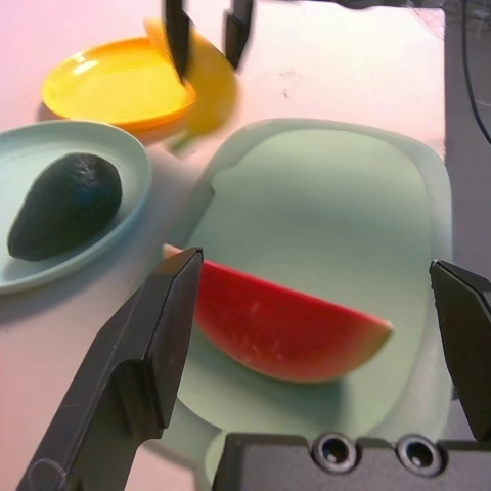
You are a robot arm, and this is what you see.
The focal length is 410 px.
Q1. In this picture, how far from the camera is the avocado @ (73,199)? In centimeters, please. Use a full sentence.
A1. Looking through the camera, the avocado @ (73,199) is about 28 centimeters away.

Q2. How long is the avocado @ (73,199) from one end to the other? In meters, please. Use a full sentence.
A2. End to end, the avocado @ (73,199) spans about 0.08 meters.

